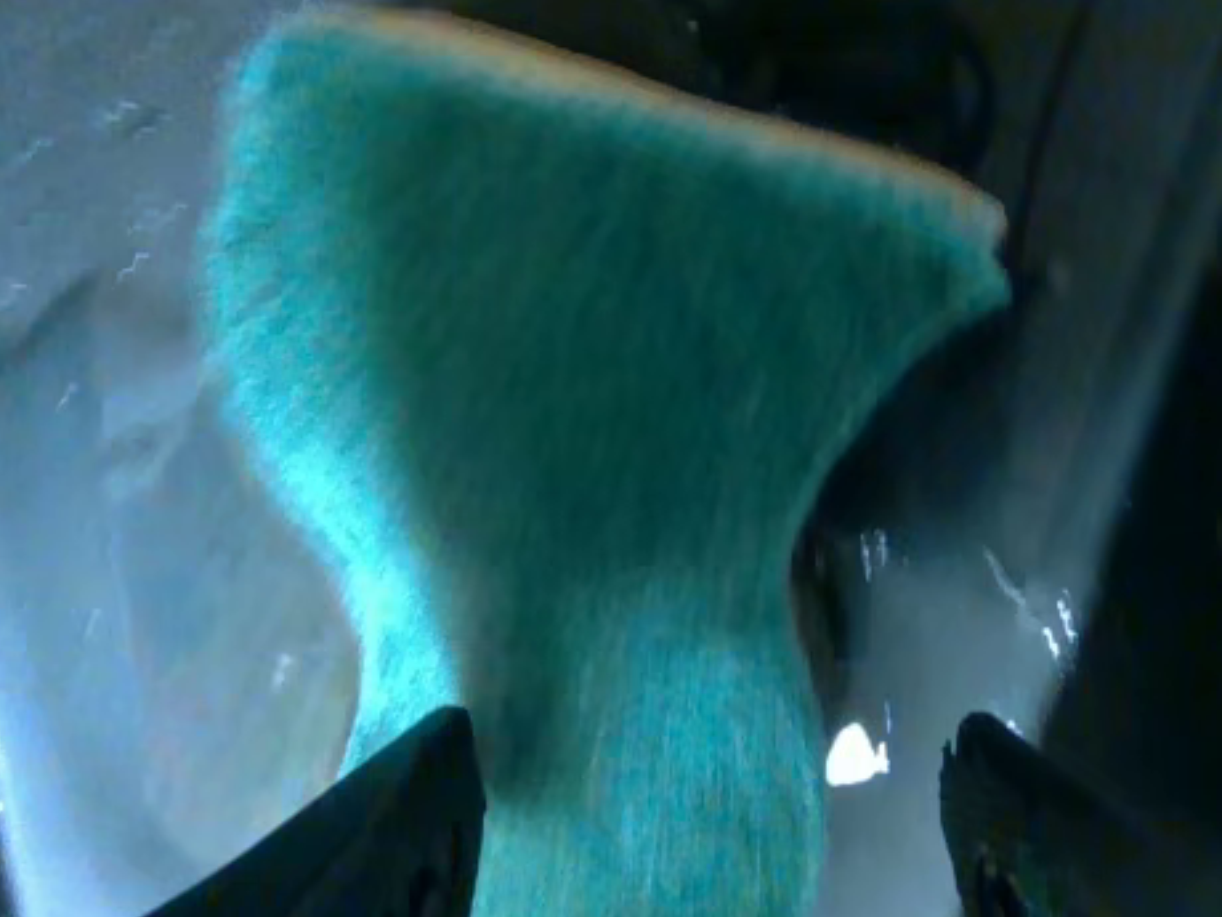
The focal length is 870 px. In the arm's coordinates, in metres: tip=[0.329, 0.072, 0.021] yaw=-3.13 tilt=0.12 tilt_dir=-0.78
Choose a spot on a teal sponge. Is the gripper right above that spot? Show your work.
Teal sponge: at (575, 426)
Spot straight below the gripper: (702, 756)
Error right in the image ~ -0.012 m
Error up in the image ~ 0.039 m
Image right, in the arm's axes = (cos(yaw), sin(yaw)) = (cos(-3.13), sin(-3.13)) = (-1.000, -0.012)
Image up, in the arm's axes = (-sin(yaw), cos(yaw)) = (0.012, -1.000)
Move = error right * image right + error up * image up = -0.012 * (-1.000, -0.012) + 0.039 * (0.012, -1.000) = (0.012, -0.039) m
Target = tip + move = (0.329, 0.072) + (0.012, -0.039) = (0.341, 0.033) m
Length of the move = sqrt(0.012**2 + (-0.039)**2) = 0.041 m
Lined up (within 0.02 m)? 0.041 >= 0.02, so no
